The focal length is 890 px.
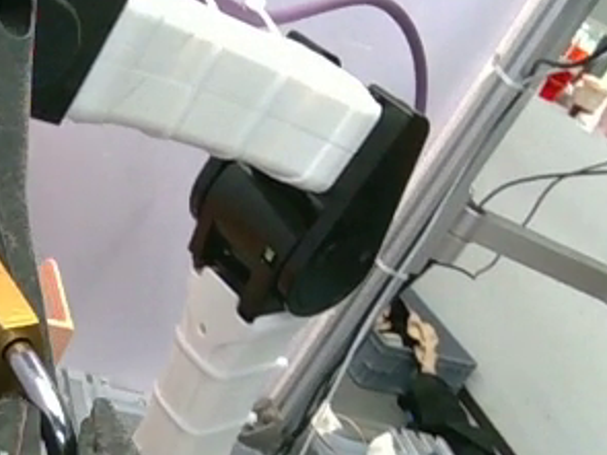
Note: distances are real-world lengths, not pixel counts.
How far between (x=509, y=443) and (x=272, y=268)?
2.679 meters

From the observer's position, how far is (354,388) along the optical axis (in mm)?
2906

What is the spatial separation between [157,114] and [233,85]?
0.037 m

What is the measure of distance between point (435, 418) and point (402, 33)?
7.359 feet

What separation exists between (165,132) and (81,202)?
0.481m

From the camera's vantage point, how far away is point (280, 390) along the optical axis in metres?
0.989

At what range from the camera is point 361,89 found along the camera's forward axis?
448 mm

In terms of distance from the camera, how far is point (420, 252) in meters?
0.921

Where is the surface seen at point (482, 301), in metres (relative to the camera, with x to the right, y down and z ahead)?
(0.583, 0.259, 3.259)

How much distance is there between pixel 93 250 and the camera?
856 millimetres

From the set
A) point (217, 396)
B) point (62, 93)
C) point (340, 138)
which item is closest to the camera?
point (62, 93)

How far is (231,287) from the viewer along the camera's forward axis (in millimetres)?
503

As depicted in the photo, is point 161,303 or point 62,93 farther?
point 161,303

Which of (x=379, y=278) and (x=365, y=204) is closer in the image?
(x=365, y=204)

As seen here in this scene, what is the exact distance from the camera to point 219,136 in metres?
0.395

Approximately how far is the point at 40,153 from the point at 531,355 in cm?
247.7

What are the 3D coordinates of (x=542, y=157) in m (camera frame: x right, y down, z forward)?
(0.766, -0.224, 3.306)

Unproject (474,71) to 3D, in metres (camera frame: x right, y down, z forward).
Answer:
(0.148, -0.141, 0.897)

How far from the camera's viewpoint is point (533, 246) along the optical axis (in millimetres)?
956

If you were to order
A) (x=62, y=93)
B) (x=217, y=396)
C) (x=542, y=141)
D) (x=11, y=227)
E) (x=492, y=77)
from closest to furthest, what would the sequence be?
(x=11, y=227), (x=62, y=93), (x=217, y=396), (x=492, y=77), (x=542, y=141)

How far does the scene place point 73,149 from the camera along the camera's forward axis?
794 mm

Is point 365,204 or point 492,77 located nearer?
point 365,204

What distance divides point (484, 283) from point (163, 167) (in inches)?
100.32
